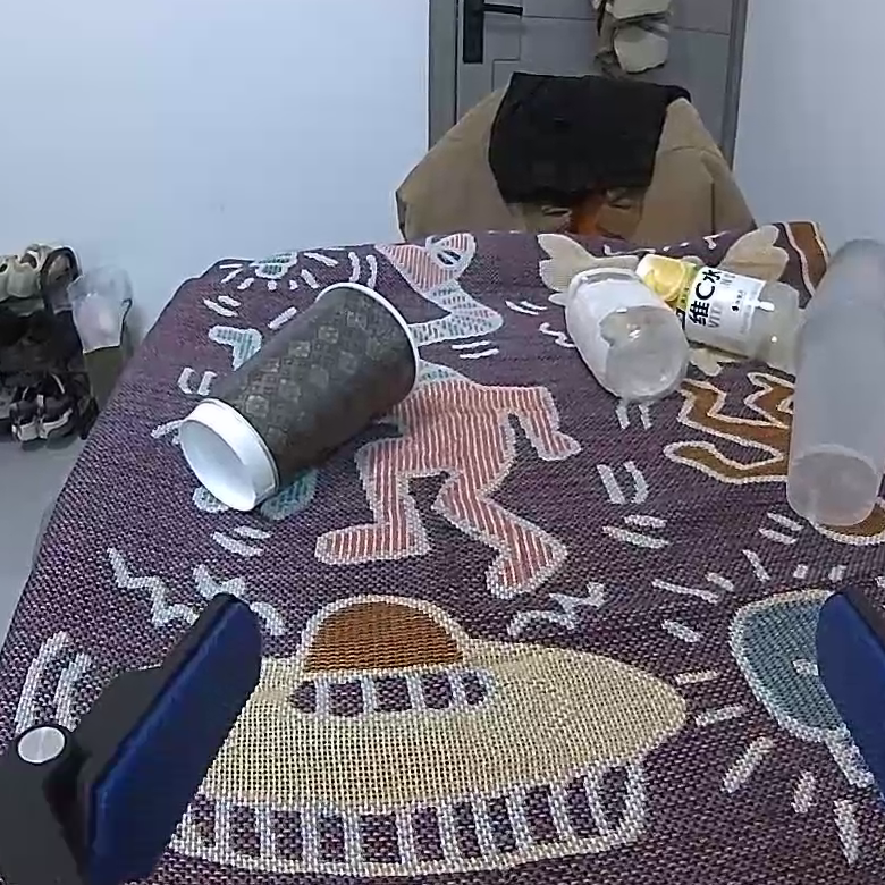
Question: would the dark patterned paper cup be more than 40mm across
Write 1 for yes and 0 for no.
Answer: 1

Question: Estimate the true distance between the dark patterned paper cup located at (310, 388) and the draped chair located at (582, 153).
Answer: My estimate is 857mm.

